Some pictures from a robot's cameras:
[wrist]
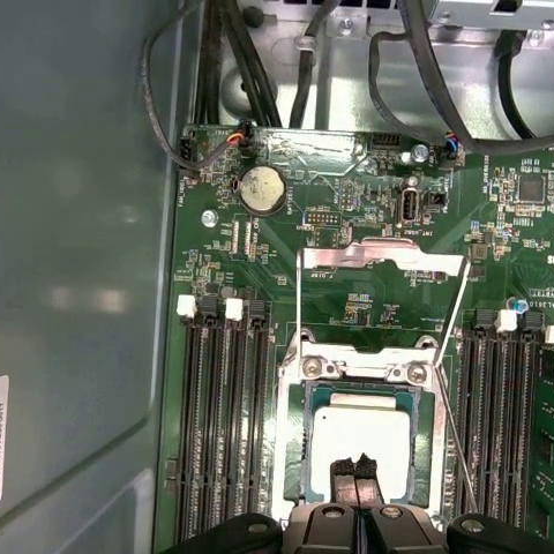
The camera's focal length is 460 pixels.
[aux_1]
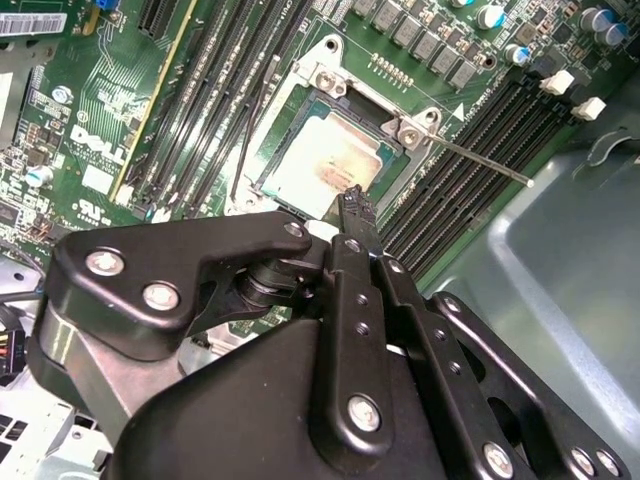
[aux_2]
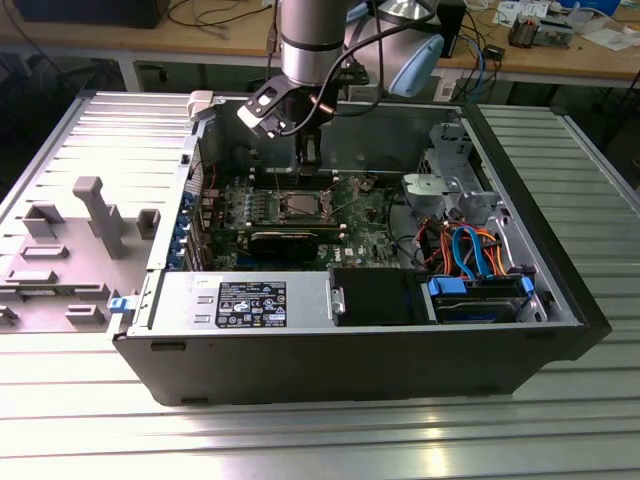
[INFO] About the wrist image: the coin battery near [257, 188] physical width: 0.021 meters
